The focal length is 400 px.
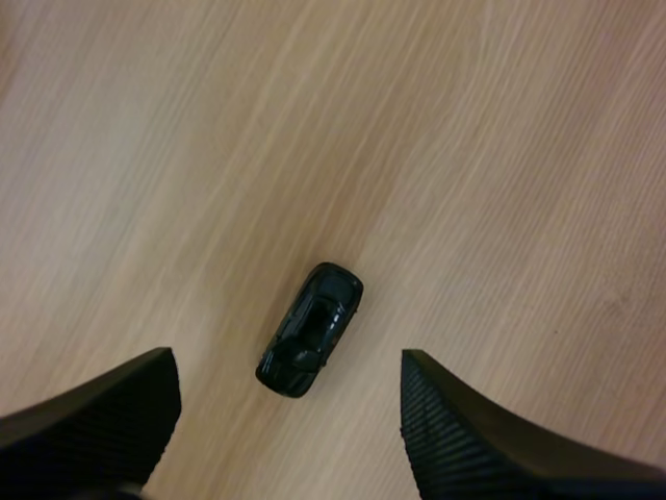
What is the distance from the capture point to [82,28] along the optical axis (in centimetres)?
18.5

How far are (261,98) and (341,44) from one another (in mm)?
48

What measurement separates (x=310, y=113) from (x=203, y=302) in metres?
0.11

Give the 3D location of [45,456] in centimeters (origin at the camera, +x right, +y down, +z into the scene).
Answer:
(-4.7, 3.3, 6.5)

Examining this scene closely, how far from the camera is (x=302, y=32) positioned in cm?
19.5

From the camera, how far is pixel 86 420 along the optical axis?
2.96 inches

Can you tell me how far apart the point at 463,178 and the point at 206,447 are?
0.19 metres

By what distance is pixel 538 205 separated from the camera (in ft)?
0.70

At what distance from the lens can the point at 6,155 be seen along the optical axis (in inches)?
7.33

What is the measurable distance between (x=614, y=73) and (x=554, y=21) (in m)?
0.04

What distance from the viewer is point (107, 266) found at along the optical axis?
194 mm

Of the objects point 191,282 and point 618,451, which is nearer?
point 191,282

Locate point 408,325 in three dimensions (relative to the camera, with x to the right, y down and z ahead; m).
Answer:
(0.038, 0.037, 0.212)

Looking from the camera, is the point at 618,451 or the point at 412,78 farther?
the point at 618,451

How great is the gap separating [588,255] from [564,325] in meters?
0.04

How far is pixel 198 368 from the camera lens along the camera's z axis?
20.2 cm

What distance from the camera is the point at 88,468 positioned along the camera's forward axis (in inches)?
2.99

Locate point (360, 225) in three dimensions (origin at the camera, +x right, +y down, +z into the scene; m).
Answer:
(0.013, -0.015, 0.205)

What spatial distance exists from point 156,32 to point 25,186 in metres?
0.10

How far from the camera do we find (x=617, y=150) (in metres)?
0.21
